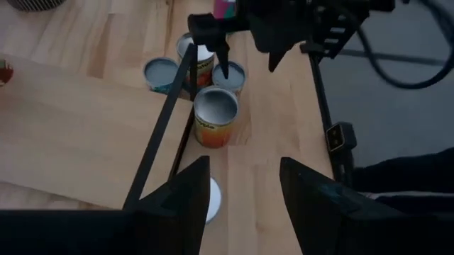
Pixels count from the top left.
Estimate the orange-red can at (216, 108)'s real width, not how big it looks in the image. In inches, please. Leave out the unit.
2.4

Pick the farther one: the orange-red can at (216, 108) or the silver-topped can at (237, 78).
silver-topped can

